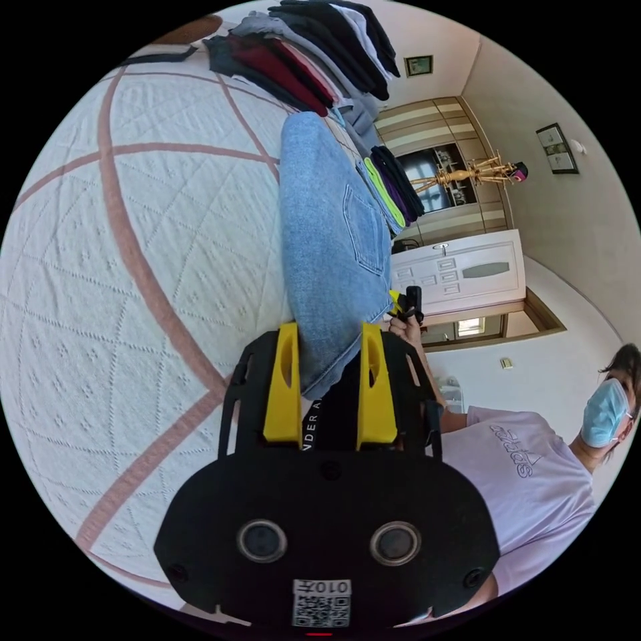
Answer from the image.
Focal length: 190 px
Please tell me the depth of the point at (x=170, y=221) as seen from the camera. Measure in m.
0.110 meters
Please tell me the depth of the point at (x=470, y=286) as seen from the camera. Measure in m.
2.343 meters
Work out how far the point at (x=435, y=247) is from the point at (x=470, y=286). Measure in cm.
83.1 centimeters
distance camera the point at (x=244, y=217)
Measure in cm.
17.5 centimeters
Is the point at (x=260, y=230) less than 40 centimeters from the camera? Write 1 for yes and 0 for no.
1
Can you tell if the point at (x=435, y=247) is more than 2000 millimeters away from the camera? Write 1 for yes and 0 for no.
1
